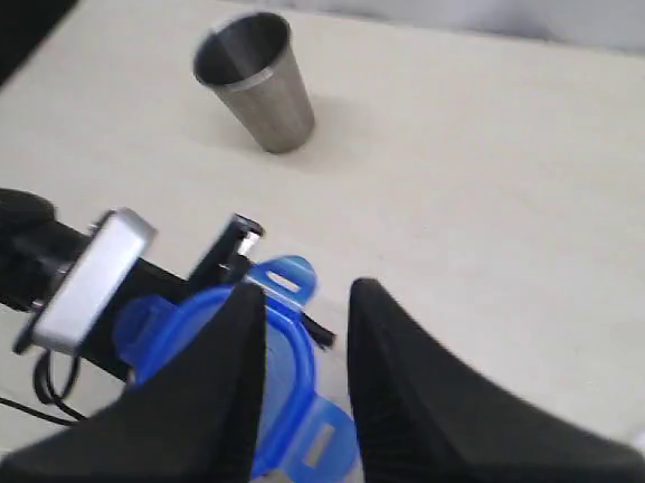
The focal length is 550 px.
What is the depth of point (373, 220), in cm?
46.8
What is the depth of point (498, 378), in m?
0.380
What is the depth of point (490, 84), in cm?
50.3
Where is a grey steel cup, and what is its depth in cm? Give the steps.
Location: (244, 60)
Edges: (233, 19), (269, 151)
Size in pixels = sqrt((269 - 233)**2 + (151 - 19)**2) = 137 px
Physical size ~ 12.3 cm
Distance from the camera = focal length * physical size / size in pixels = 550 * 12.3 / 137 = 49.4 cm
